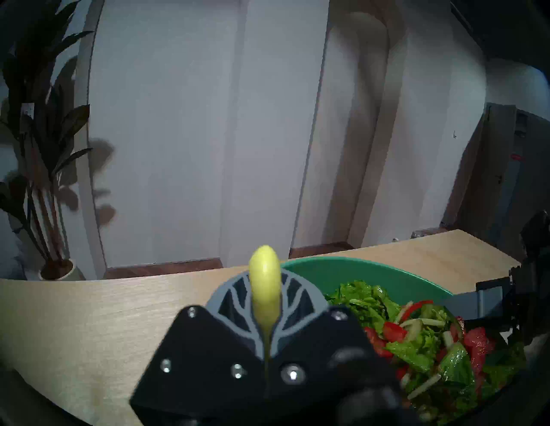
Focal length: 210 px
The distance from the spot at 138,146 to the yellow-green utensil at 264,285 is 1.333 metres.
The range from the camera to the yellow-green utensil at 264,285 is 0.097 metres.
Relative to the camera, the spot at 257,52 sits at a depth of 1.018 metres.
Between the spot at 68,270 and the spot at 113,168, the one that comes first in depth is the spot at 68,270.
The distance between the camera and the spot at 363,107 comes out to 1.637 metres.
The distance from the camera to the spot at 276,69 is 1.091 metres.
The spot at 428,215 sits 2.745 metres from the camera.
